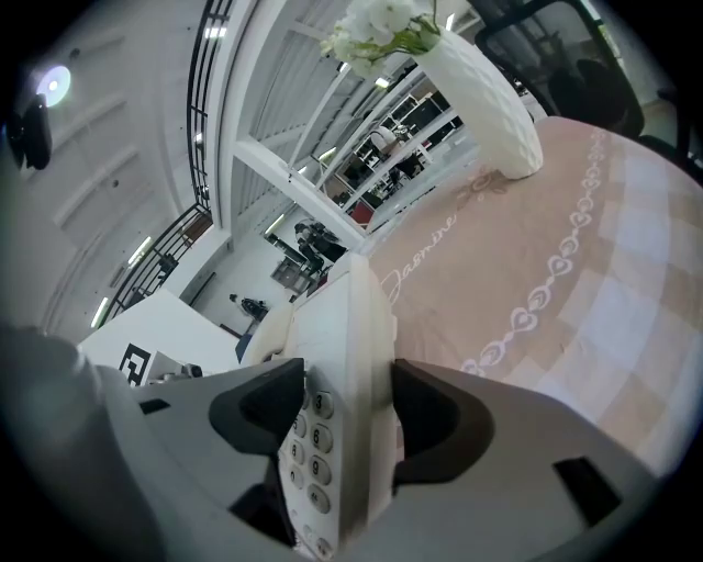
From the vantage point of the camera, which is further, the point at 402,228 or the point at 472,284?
the point at 402,228

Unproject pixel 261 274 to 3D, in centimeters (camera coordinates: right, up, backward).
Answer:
(-253.3, 6.9, -444.6)

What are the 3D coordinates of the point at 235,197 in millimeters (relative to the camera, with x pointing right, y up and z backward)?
(-2038, 1437, -2441)

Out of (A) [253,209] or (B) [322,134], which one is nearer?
(B) [322,134]

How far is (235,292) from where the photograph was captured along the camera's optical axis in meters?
3.945

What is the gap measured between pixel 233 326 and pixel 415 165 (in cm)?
512.5

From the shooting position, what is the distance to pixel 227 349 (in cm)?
172.6

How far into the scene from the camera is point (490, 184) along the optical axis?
0.172m

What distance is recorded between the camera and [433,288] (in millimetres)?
170

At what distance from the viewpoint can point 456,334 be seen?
12.0 centimetres

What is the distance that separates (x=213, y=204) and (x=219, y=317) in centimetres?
277.4

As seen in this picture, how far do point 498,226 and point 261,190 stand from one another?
4.854 metres

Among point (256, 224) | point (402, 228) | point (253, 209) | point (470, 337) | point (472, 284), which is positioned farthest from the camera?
point (256, 224)

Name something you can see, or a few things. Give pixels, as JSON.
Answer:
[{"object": "vase", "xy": [483, 98]}]

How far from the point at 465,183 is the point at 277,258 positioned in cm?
516.6

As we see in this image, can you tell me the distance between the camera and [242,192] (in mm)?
2875

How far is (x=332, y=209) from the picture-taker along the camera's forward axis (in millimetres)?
1971

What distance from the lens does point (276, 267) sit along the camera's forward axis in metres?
4.718
